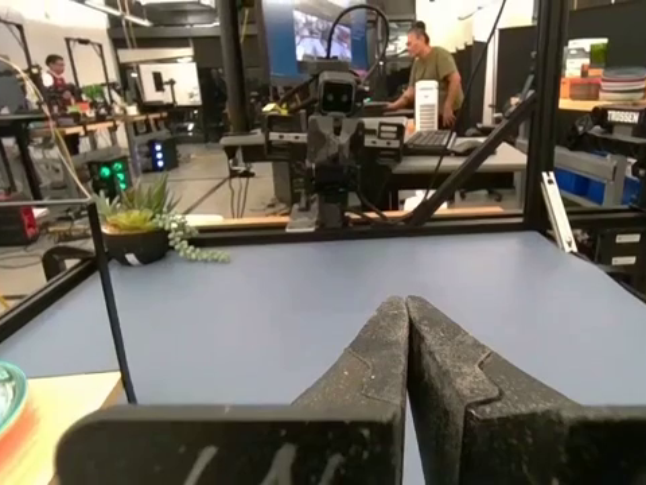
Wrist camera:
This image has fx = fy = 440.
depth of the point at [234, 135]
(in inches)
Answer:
45.9 inches.
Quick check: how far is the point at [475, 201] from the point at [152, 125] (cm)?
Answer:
480.1 centimeters.
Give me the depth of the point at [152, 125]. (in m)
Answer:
5.043 meters.
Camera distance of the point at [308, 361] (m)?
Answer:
0.420 meters.
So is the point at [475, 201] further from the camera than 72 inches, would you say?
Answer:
No.
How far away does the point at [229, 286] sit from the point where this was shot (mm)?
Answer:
606 millimeters.
